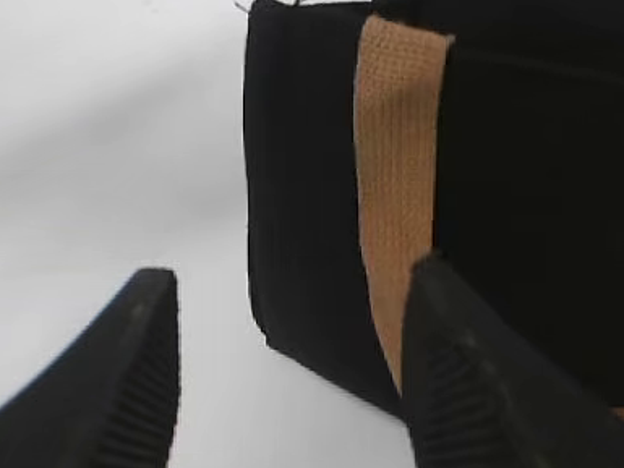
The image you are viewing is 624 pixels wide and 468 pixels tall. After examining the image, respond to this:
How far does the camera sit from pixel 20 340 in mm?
366

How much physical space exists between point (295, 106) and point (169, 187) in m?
0.185

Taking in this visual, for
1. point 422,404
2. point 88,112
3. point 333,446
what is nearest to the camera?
point 422,404

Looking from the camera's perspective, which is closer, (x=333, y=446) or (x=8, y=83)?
(x=333, y=446)

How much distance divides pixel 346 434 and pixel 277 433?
1.02 inches

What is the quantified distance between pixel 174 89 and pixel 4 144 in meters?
0.096

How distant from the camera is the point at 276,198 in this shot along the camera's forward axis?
0.827 ft

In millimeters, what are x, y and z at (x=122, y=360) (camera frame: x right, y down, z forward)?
(-21, 14, 91)

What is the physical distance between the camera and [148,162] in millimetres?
407

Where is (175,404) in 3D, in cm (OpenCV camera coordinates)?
(-2.0, 2.5, 11.9)

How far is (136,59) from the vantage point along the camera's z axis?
1.472 ft

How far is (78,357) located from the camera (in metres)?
0.091

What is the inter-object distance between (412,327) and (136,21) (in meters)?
0.395

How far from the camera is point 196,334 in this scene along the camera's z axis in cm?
34.0

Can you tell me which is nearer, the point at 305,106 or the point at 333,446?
the point at 305,106

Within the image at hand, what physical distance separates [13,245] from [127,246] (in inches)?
2.42

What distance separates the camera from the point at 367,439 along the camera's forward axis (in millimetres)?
311

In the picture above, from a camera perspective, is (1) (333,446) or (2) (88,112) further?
(2) (88,112)

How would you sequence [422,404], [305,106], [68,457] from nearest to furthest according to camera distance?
[68,457], [422,404], [305,106]

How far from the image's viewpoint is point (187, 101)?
1.398ft

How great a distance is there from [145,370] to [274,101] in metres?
0.140

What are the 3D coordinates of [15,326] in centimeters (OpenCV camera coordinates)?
(-13.7, 4.2, 37.1)

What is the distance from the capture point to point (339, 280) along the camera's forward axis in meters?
0.253
